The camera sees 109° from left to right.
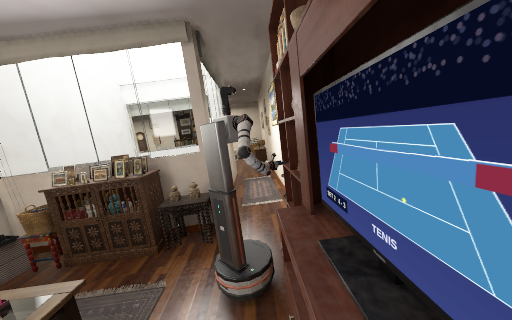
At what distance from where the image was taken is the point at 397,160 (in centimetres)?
46.0

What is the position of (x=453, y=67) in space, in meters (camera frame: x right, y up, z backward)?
(0.332, 0.156, -0.313)

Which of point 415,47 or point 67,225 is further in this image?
point 67,225

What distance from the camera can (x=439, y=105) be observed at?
343 mm

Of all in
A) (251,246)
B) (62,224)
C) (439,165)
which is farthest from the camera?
(62,224)

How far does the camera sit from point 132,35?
7.053ft

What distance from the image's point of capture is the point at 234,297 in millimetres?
1409

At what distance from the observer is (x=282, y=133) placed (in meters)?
1.82

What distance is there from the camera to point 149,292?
1.62 m

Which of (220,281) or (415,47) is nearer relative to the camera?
(415,47)

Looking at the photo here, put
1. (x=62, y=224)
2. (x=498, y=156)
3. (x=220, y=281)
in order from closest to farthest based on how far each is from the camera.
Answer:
1. (x=498, y=156)
2. (x=220, y=281)
3. (x=62, y=224)

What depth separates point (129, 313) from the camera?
1.45 meters

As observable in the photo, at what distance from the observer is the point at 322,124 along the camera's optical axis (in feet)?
2.94

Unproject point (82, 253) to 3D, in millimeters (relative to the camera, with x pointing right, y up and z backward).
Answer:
(-2018, -1088, -2161)

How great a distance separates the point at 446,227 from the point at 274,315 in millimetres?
1355

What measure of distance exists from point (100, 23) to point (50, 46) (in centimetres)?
68.9

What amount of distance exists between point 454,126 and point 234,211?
1222 mm

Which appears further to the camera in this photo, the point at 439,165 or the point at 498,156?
the point at 439,165

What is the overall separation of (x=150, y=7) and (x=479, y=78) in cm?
258.8

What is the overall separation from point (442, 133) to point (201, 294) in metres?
1.86

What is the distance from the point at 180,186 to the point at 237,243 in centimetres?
145.2

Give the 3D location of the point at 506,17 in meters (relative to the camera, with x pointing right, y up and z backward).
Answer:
(0.329, 0.187, -0.244)

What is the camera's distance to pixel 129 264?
2063 millimetres
